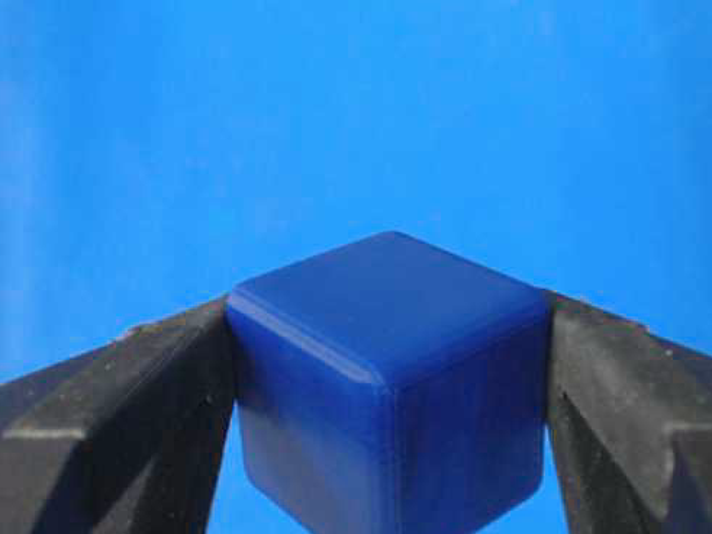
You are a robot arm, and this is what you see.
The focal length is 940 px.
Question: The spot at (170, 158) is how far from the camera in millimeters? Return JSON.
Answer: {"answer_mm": 408}

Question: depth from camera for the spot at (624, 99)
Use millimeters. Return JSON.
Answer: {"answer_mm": 428}

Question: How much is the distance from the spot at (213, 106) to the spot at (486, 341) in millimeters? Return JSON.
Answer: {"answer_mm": 302}

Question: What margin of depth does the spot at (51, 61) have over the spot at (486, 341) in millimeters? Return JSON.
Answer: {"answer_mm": 281}

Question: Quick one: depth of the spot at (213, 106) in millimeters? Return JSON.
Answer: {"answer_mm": 417}

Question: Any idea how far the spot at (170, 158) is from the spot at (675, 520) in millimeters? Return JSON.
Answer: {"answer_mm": 342}

